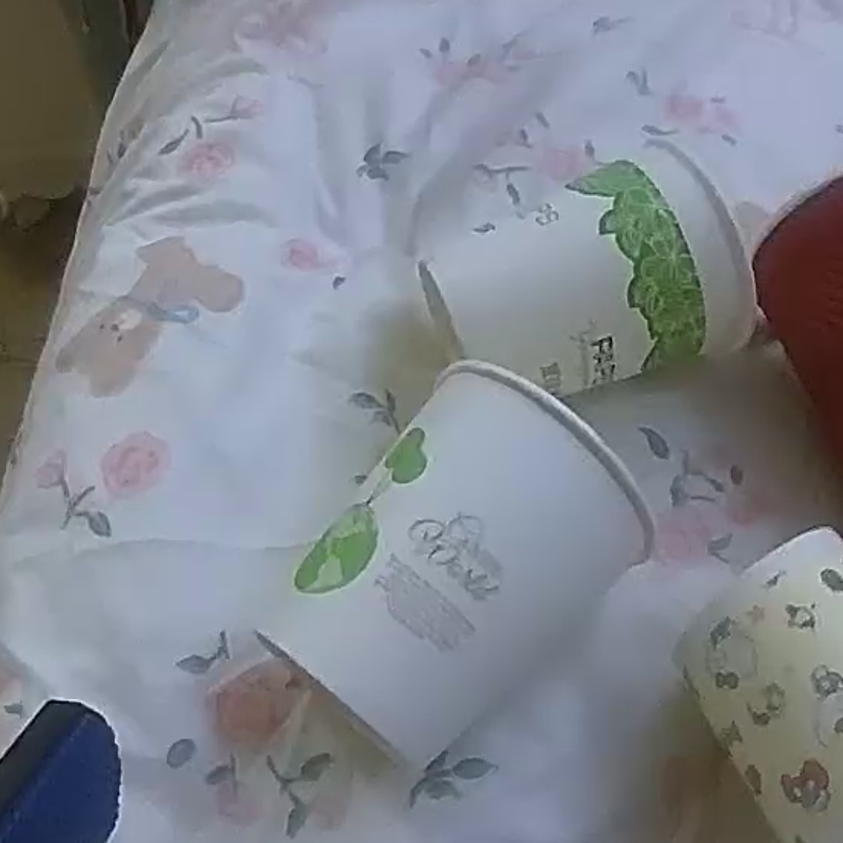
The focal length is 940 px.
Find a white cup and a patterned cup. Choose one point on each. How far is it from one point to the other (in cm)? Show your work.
White cup: pixel (496, 522), depth ≈ 20.4 cm
Patterned cup: pixel (811, 667), depth ≈ 19.4 cm
Offset in the image plane ≈ 7.5 cm
Depth offset = 20.4 - 19.4 = 1.0 cm
Straight-line distance = √(offset in the image plane² + depth offset²) = √(7.5² + 1.0²) = 7.6 cm
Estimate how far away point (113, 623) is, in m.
0.23
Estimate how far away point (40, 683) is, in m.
0.21
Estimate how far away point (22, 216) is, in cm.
93.0
